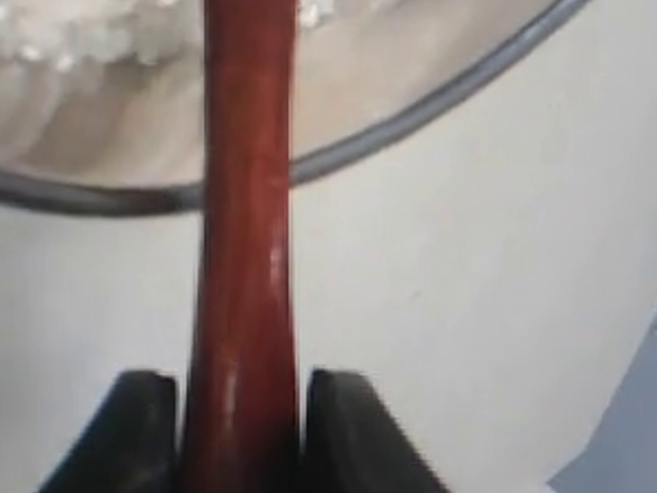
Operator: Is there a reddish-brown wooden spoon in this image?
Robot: yes
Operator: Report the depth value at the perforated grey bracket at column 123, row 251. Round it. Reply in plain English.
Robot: I can't find the perforated grey bracket in this picture.
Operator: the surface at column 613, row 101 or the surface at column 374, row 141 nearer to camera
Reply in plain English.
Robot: It looks like the surface at column 374, row 141 is nearer.
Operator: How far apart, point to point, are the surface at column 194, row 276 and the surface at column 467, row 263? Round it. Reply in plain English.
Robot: About 13 centimeters.
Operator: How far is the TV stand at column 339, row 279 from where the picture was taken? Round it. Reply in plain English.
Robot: There isn't a TV stand in this view.
